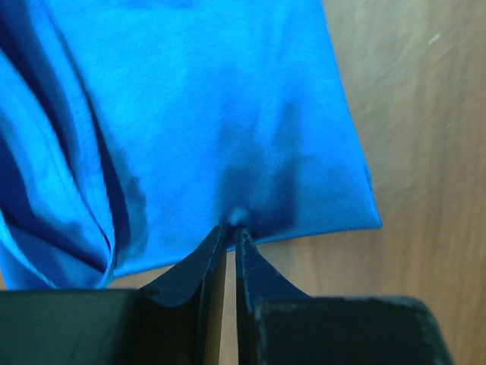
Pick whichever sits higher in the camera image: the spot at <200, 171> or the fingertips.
the spot at <200, 171>
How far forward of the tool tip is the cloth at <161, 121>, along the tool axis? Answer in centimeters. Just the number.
3.0
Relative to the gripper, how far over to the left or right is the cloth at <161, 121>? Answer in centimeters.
3.1 left
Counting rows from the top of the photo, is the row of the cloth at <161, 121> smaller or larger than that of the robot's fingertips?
smaller
